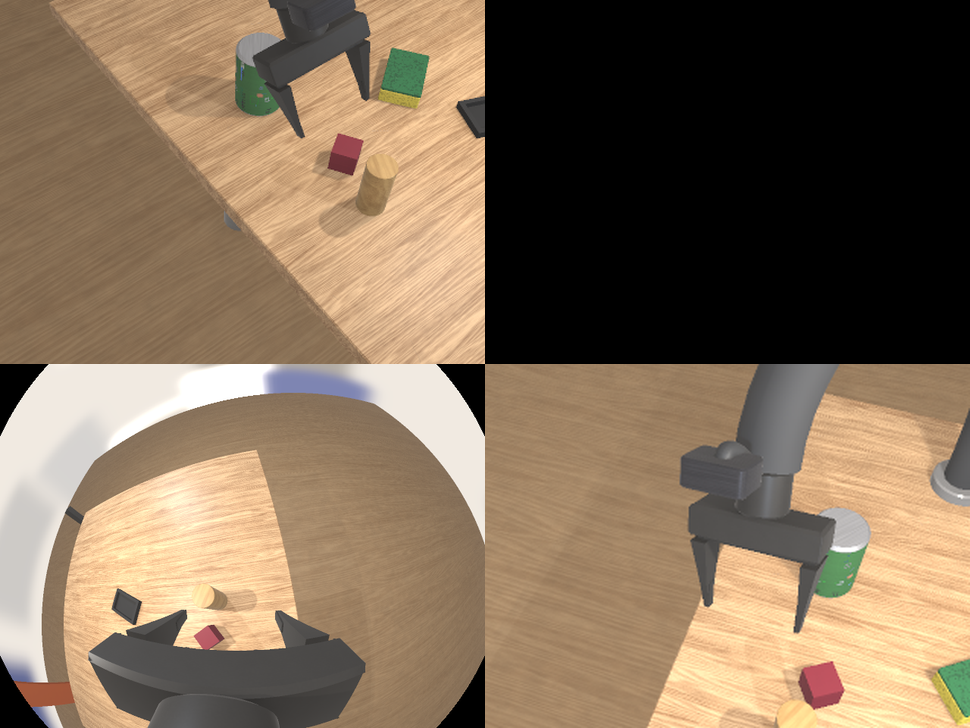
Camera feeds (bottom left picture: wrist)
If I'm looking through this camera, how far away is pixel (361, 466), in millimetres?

1428 millimetres

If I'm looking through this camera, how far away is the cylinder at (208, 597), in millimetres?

258 millimetres

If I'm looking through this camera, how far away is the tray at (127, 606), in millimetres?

362 millimetres

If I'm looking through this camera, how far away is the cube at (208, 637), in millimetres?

276 millimetres

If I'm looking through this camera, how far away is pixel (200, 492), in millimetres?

480 millimetres

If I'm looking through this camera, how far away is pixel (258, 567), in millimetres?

356 millimetres

